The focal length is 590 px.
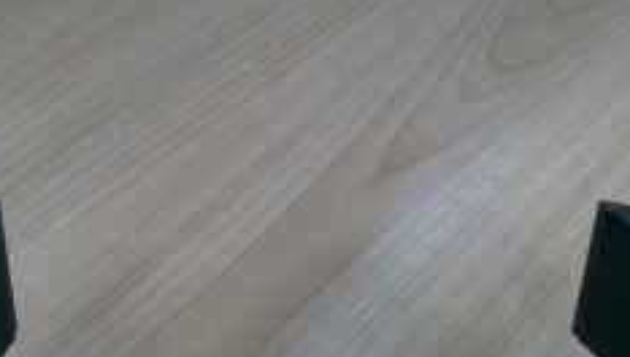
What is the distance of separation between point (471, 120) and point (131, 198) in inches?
3.43

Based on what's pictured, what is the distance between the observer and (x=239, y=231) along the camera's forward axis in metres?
0.135

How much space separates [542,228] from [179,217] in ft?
0.264

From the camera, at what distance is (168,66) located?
175mm

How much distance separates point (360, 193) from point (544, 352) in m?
0.050

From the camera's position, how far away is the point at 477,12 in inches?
7.06

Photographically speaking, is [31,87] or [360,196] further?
[31,87]

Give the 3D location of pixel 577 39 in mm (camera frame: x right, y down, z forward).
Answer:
(69, -37, 169)

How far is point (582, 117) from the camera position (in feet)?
0.495

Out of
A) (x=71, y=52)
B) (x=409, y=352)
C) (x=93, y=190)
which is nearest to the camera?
(x=409, y=352)

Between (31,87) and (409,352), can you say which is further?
(31,87)

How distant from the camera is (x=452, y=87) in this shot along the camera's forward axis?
0.160m

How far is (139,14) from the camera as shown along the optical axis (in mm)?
194

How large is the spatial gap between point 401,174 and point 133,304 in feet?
0.225

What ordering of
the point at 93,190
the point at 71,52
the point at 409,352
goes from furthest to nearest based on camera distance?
the point at 71,52, the point at 93,190, the point at 409,352

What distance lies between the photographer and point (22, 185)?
14.8cm

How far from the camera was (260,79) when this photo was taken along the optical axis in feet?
0.551

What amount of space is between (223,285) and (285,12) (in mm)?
98

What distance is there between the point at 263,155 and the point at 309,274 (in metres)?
0.037

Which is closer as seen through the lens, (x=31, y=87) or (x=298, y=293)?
(x=298, y=293)

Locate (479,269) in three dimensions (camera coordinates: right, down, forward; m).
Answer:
(0.033, 0.019, 0.126)

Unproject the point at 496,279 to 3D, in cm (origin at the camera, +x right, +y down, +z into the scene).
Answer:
(3.6, 2.1, 12.5)

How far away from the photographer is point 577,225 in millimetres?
132
